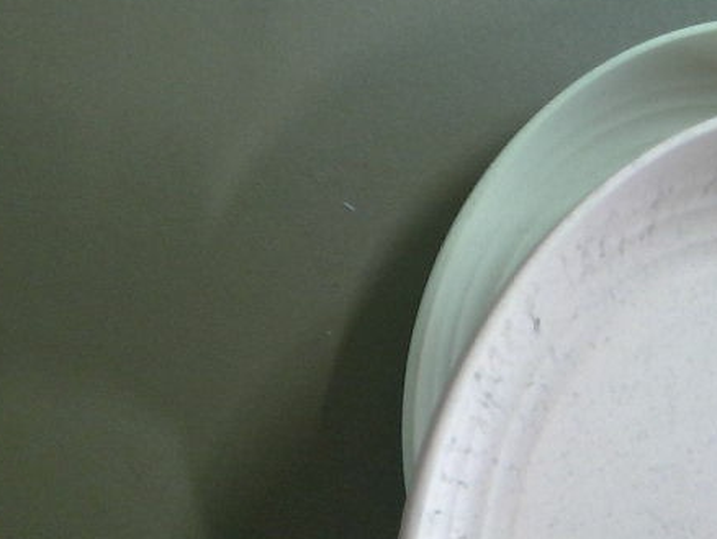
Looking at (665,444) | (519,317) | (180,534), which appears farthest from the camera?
(180,534)

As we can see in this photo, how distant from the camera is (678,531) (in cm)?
19.7

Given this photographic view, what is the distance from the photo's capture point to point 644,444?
0.196 m

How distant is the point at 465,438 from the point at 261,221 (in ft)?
0.286

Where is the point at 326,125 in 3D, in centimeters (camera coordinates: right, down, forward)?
(-0.9, -4.3, 22.4)

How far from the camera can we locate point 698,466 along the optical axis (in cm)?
20.0

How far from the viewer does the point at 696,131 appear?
0.585 feet

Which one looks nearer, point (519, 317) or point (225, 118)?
point (519, 317)

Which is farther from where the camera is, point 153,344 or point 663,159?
point 153,344

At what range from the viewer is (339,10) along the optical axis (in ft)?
0.729

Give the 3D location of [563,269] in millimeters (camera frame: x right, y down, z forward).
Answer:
(47, 0, 177)

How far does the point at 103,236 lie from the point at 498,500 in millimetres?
124

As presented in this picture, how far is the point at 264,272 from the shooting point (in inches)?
8.75

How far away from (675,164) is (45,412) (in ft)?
0.573

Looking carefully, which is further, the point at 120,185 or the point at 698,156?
the point at 120,185

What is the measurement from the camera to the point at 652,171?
0.582ft

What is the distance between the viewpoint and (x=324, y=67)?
222 millimetres

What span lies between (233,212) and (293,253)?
0.070 feet

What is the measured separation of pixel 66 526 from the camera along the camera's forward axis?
0.698ft

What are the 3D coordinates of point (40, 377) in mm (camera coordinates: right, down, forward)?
(-87, 29, 208)

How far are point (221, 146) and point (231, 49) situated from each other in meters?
0.028

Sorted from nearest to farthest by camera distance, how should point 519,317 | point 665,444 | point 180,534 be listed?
1. point 519,317
2. point 665,444
3. point 180,534

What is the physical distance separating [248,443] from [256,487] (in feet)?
0.044
